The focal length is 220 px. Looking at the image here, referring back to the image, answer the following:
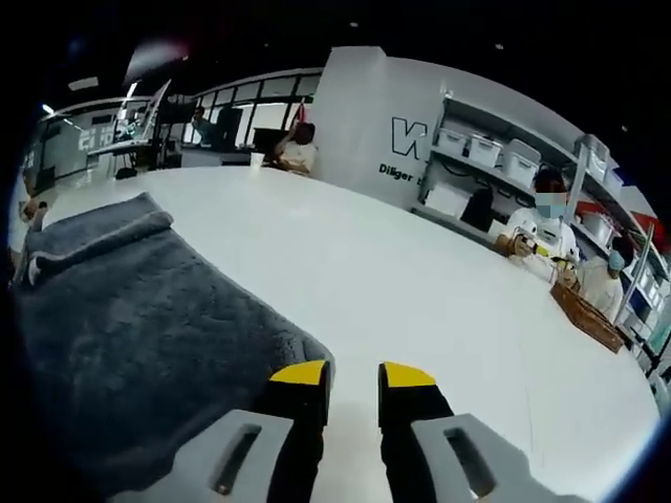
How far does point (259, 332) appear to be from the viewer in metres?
0.150

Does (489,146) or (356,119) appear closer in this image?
(489,146)

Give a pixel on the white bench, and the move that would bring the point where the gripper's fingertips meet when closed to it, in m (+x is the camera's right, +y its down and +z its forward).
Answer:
[441, 304], offset (0.116, 0.002, 0.147)

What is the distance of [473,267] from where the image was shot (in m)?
0.474

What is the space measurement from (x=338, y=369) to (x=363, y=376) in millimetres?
19

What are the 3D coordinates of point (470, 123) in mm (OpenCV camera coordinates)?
(1374, -1550, 1836)

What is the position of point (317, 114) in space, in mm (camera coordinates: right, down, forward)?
(-412, -2007, 2524)

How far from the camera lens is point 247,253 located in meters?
0.258

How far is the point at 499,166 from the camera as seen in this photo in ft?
5.120

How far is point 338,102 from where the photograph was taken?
2.371 metres

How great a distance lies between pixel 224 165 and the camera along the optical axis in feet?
6.678

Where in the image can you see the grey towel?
(136, 325)

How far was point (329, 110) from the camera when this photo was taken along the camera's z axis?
2448 millimetres

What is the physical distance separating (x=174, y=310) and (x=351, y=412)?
15.4cm

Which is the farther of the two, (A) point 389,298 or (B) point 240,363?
(A) point 389,298

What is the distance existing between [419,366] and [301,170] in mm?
2514

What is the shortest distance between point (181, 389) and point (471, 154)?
2.167m

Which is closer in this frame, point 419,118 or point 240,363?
point 240,363

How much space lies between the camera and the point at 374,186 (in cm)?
265.8
